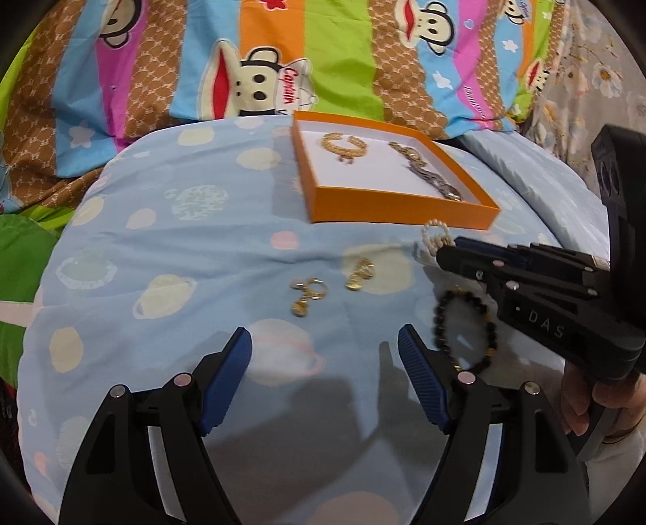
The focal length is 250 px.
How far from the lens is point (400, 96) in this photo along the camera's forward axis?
432mm

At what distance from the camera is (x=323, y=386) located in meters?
0.117

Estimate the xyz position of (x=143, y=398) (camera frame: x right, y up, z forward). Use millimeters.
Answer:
(-63, -48, 60)

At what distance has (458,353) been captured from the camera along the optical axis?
13.7cm

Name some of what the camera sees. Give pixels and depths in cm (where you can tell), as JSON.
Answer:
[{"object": "black bead bracelet", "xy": [460, 334]}, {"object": "pearl bracelet", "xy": [435, 236]}, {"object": "bedspread", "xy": [181, 243], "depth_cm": 16.0}, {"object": "orange tray", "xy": [403, 209], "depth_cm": 19.6}]

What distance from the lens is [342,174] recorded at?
9.86 inches

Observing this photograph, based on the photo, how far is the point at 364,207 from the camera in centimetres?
18.8

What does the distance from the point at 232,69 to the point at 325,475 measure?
505mm

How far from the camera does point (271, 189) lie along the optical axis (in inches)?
8.45

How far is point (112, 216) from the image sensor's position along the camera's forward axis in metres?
0.164

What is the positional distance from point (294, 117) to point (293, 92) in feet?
0.552

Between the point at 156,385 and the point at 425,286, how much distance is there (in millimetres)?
185

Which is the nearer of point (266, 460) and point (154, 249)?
point (266, 460)

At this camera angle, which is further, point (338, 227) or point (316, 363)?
point (338, 227)

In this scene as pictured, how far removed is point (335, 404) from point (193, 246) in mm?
138

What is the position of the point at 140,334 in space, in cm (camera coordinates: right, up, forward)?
(-10.7, -4.3, 11.3)

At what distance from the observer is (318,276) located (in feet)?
0.532

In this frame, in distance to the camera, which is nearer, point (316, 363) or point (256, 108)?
point (316, 363)
